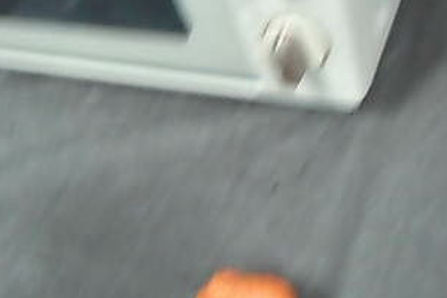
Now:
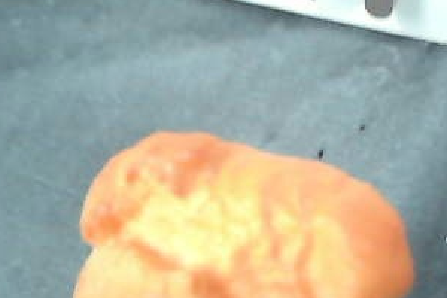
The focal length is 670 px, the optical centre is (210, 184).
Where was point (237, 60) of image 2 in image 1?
[216, 131]
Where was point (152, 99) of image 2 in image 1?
[157, 161]
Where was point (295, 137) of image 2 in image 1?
[257, 177]
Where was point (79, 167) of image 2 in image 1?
[105, 210]
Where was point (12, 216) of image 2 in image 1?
[57, 246]
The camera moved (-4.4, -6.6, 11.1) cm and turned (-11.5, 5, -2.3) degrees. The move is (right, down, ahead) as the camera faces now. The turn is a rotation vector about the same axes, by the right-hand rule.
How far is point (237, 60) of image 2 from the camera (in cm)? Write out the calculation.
In image 1: (216, 131)
Lens distortion: small
With the camera's turn undone = (216, 131) rotated by (11.5, -5, 2.3) degrees = (161, -10)
Shift in x = 161 - 237 = -76 px
Pixels from centre = 161 - 210 = -49 px
Depth = (focal length * move right - pixels from centre * move ahead) / shift = (670 * (-4.4) - (-49) * 11.1) / (-76) = (-2948 - (-543.9)) / (-76) = -2404.1 / (-76) = 31.6 cm
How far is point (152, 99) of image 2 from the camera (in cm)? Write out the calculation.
In image 1: (157, 161)
Lens distortion: small
With the camera's turn undone = (157, 161) rotated by (11.5, -5, 2.3) degrees = (99, 19)
Shift in y = 19 - 99 = -80 px
Pixels from centre = 19 - 184 = -165 px
Depth = (focal length * move down - pixels from centre * move ahead) / shift = (670 * (-6.6) - (-165) * 11.1) / (-80) = (-4422 - (-1831.5)) / (-80) = -2590.5 / (-80) = 32.4 cm
